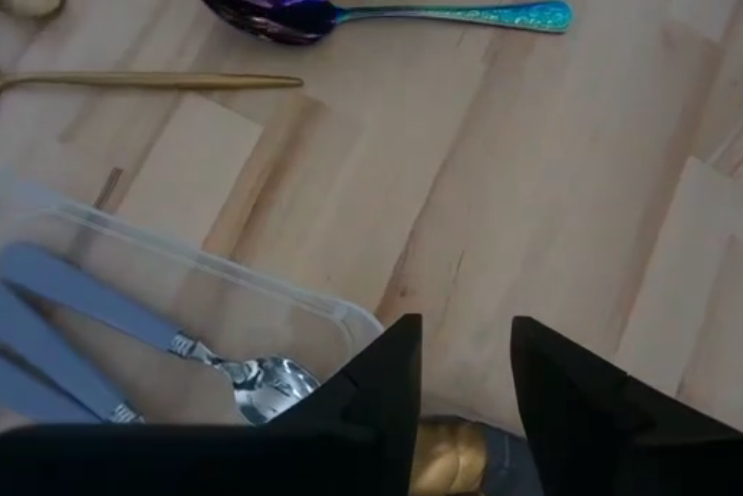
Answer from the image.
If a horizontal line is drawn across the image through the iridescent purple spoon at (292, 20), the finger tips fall below it.
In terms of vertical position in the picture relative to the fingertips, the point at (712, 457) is further down.
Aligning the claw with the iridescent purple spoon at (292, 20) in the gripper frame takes 8 centimetres left and 9 centimetres up.
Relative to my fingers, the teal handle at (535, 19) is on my right.
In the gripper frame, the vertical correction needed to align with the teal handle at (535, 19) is 10 centimetres up.
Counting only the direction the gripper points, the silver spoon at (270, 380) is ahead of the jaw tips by 9 centimetres.
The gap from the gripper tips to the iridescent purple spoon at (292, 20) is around 20 centimetres.
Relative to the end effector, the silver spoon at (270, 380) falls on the left.
